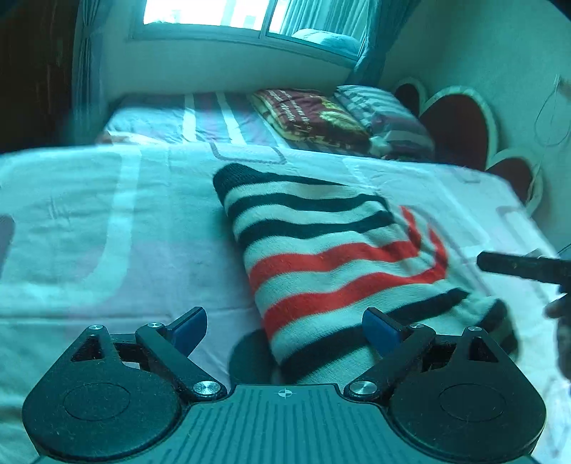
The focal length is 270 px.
How far does the camera sit from the bed seen at <106, 221>, in centimeters? Tell me briefly. 21.6 cm or so.
Which one is closer to the lens, the spot at <101, 104> or the spot at <254, 368>, in this image? Answer in a sentence. The spot at <254, 368> is the nearer one.
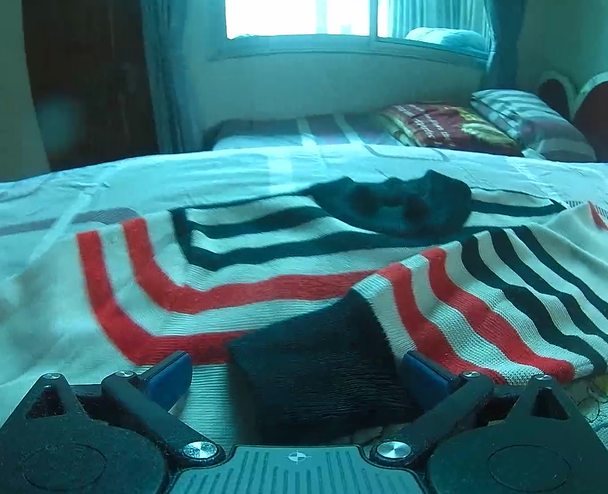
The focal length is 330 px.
How far does the camera sit from the spot at <210, 173>, in centimeters? Tell me briefly. 33.8 cm or so.
Which one is closer to the lens, the spot at <500, 133> or the spot at <408, 262>, in this image? Answer in a sentence. The spot at <408, 262> is the nearer one.
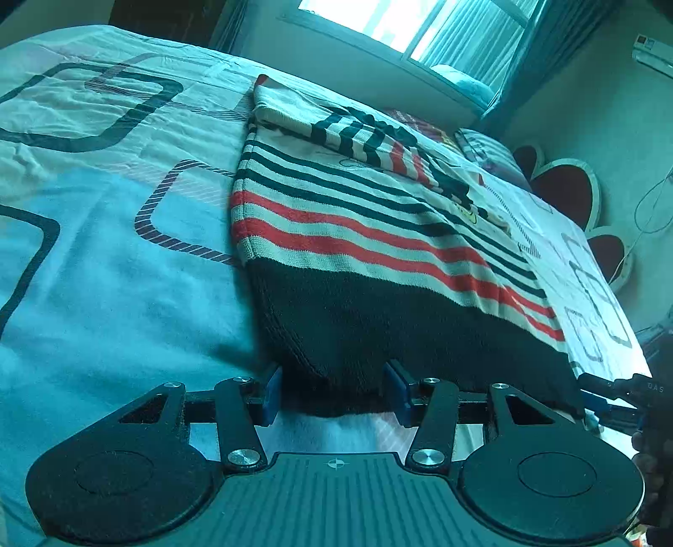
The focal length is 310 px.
How far does the camera sit from the scalloped headboard seen at <564, 189>, in centimeters? Tell me briefly. 158.6 cm or so.
Which one is closer to the lens, the spot at <214, 143> or the spot at <590, 240>, in this image? Answer in a sentence. The spot at <214, 143> is the nearer one.
